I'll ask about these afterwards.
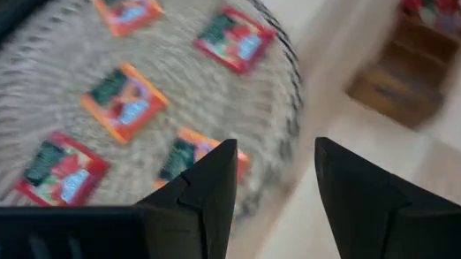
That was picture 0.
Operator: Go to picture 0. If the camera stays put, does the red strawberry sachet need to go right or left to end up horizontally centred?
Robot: right
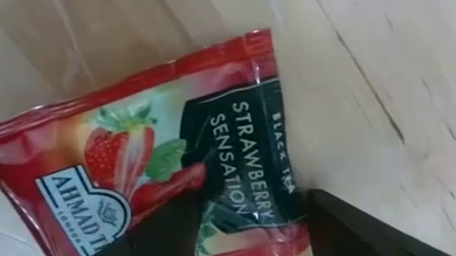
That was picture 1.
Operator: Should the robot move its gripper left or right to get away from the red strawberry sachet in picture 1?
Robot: right
